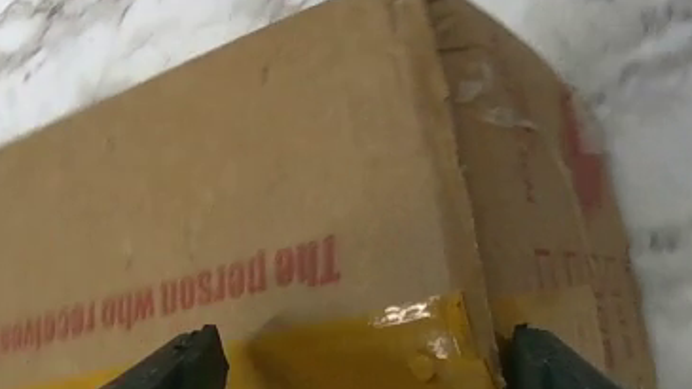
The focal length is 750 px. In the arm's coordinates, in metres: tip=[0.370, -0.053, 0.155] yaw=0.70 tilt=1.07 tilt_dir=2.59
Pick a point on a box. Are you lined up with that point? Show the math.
Box: at (368, 186)
Spot straight below the gripper: (359, 351)
Offset right in the picture ≈ 0.003 m
Offset up in the picture ≈ 0.033 m
Picture right, in the arm's axes = (cos(yaw), sin(yaw)) = (cos(0.70), sin(0.70)) = (0.765, 0.644)
Picture up, in the arm's axes = (-sin(yaw), cos(yaw)) = (-0.644, 0.765)
Move = offset right × picture right + offset up × picture up = 0.003 × (0.765, 0.644) + 0.033 × (-0.644, 0.765) = (-0.019, 0.027) m
Goal = tip + move = (0.370, -0.053) + (-0.019, 0.027) = (0.351, -0.026) m
Distance to move = √((-0.019)² + 0.027²) = 0.033 m
Lined up (within 0.02 m)? 0.033 ≥ 0.02, so no
